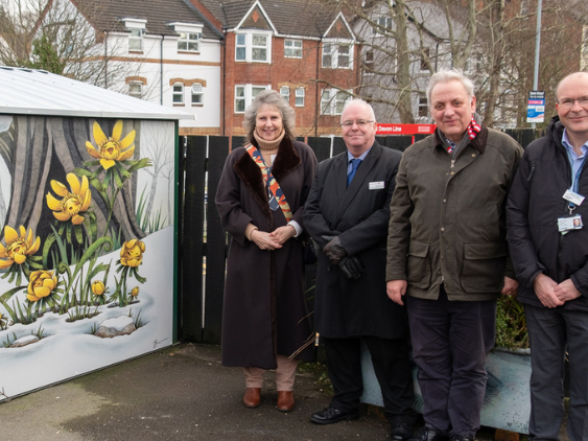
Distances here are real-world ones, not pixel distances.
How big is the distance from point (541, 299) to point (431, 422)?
98cm

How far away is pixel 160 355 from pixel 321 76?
40.0 metres

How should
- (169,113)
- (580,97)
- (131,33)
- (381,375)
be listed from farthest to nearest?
(131,33), (169,113), (381,375), (580,97)

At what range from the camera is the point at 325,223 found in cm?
442

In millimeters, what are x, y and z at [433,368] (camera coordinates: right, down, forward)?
(789, 838, 4065)

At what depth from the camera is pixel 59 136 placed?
192 inches

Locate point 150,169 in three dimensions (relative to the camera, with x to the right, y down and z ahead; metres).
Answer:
(-1.20, -0.42, 5.81)

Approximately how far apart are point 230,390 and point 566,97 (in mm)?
3059

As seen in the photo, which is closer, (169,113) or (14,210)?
(14,210)

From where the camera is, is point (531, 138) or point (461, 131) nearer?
point (461, 131)

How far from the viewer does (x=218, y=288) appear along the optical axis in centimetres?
617

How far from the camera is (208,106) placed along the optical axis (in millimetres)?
42865

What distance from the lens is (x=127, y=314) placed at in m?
5.66

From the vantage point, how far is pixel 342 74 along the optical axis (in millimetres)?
43368

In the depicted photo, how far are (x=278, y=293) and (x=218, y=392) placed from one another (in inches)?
37.5

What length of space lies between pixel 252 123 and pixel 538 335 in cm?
224

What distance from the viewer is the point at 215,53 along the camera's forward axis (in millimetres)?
43245

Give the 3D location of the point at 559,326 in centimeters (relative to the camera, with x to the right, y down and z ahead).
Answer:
(135, 54, 372)

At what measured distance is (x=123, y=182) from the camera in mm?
5511

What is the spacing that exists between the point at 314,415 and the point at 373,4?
2189 centimetres

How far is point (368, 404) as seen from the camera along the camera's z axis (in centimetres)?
477

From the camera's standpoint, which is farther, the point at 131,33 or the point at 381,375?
the point at 131,33

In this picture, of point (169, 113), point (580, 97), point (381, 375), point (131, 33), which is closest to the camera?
point (580, 97)
